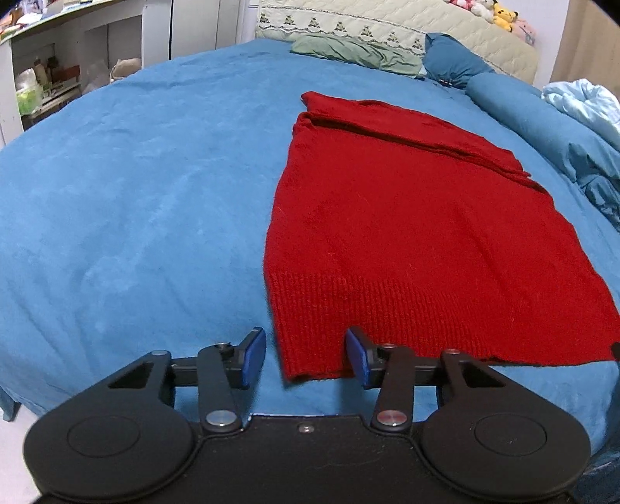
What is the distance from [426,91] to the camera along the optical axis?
2.712ft

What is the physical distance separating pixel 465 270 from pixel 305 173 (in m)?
0.167

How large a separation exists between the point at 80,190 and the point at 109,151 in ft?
0.261

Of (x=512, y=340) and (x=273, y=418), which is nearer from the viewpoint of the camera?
(x=273, y=418)

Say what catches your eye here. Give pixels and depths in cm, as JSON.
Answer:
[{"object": "sweater", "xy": [407, 233], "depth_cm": 22.5}, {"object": "bed", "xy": [136, 213], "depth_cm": 19.4}]

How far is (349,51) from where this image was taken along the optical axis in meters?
1.009

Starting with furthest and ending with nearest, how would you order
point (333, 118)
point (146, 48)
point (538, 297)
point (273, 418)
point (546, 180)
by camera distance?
point (146, 48), point (546, 180), point (333, 118), point (538, 297), point (273, 418)

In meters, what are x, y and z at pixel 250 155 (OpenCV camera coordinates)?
(-0.059, -0.116, 0.273)

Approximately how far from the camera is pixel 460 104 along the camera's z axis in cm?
82.0

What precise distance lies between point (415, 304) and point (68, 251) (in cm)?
24.5

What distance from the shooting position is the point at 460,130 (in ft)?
1.618

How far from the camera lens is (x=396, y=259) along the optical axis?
20.0 cm

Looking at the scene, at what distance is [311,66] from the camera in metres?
0.761

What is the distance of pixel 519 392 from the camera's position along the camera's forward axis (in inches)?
2.37

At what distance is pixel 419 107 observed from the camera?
584mm

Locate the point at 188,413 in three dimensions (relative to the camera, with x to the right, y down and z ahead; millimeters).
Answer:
(-55, 66, 113)

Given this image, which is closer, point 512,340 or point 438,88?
point 512,340

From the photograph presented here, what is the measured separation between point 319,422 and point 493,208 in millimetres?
331
